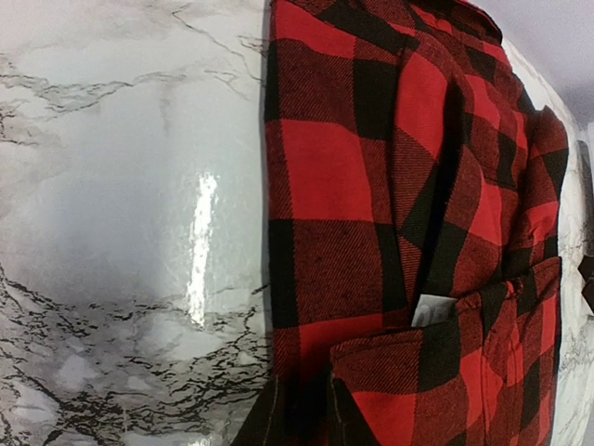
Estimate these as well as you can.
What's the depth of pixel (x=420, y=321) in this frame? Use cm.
about 12.6cm

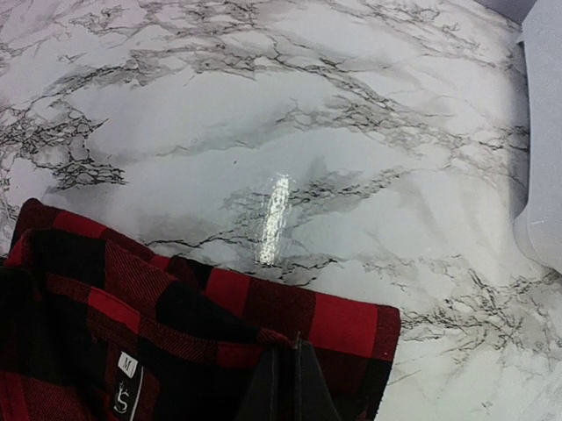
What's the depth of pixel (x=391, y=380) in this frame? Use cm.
about 16.9cm

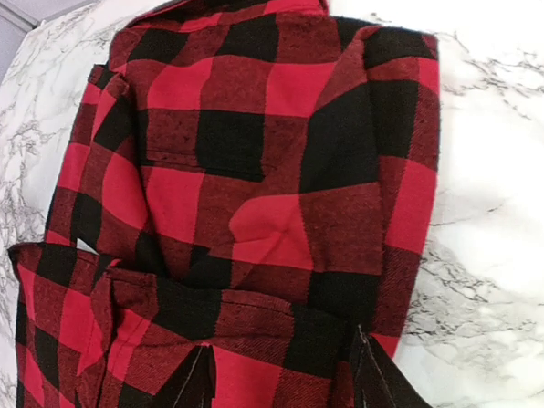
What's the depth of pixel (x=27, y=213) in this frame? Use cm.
about 25.7cm

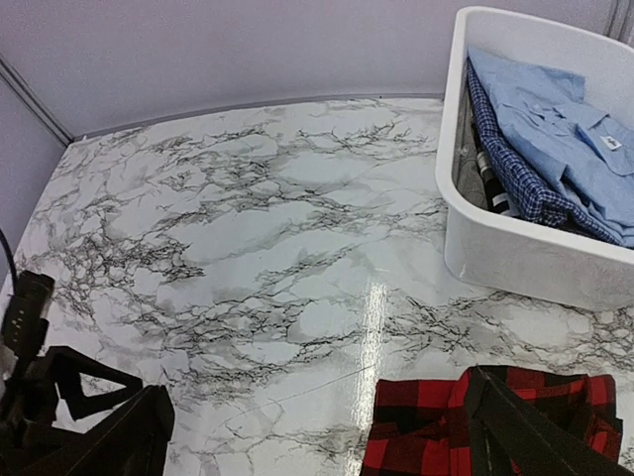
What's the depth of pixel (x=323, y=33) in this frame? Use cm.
about 45.6cm

